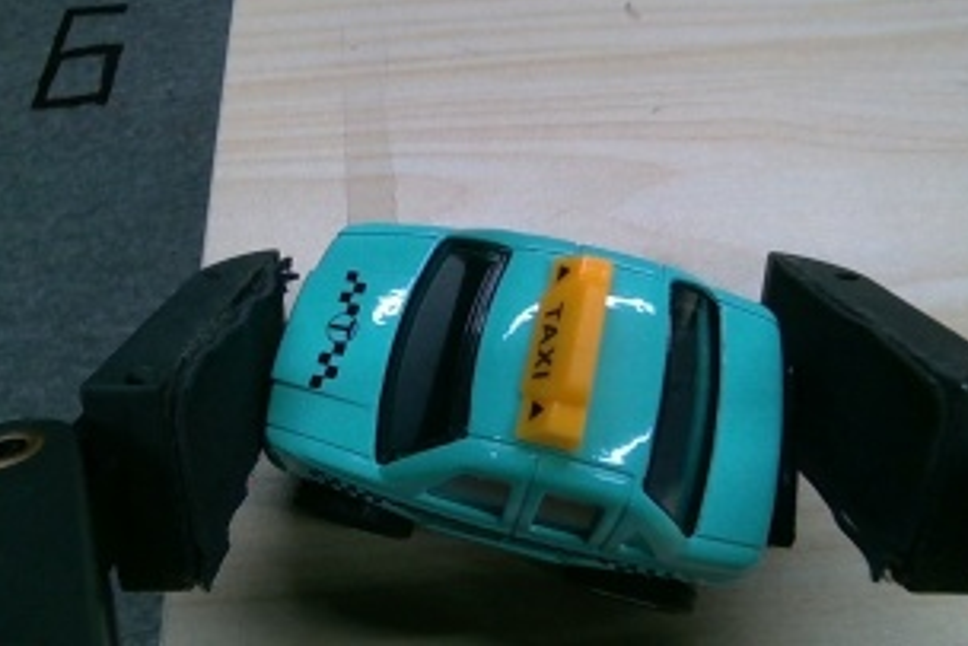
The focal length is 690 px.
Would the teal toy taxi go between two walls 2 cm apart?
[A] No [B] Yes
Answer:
[A] No
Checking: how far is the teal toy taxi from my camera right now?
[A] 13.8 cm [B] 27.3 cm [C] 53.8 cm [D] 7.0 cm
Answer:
[D] 7.0 cm
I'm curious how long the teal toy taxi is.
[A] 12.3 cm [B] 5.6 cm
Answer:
[B] 5.6 cm
